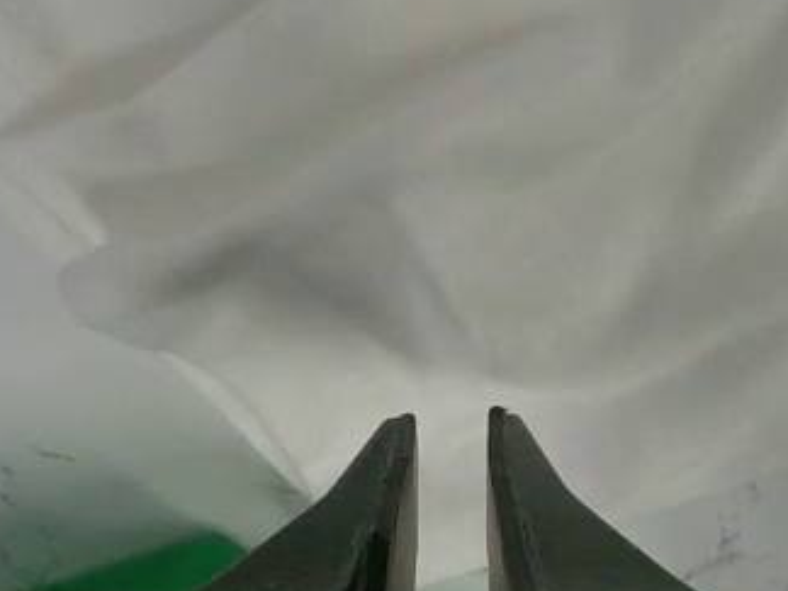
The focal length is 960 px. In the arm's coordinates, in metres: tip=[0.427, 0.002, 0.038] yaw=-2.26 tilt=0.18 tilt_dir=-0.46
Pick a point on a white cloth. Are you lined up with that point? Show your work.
White cloth: pixel (723, 103)
Spot straight below the gripper: (454, 343)
Error right in the picture: about 0.039 m
Error up in the picture: about 0.045 m
Picture right, in the arm's axes = (cos(yaw), sin(yaw)) = (cos(-2.26), sin(-2.26)) = (-0.636, -0.772)
Picture up, in the arm's axes = (-sin(yaw), cos(yaw)) = (0.772, -0.636)
Move = error right * picture right + error up * picture up = 0.039 * (-0.636, -0.772) + 0.045 * (0.772, -0.636) = (0.010, -0.059) m
Goal = tip + move = (0.427, 0.002) + (0.010, -0.059) = (0.437, -0.057) m
Length of the move = sqrt(0.010^2 + (-0.059)^2) = 0.060 m
Lined up (within 0.02 m)? 0.060 >= 0.02, so no
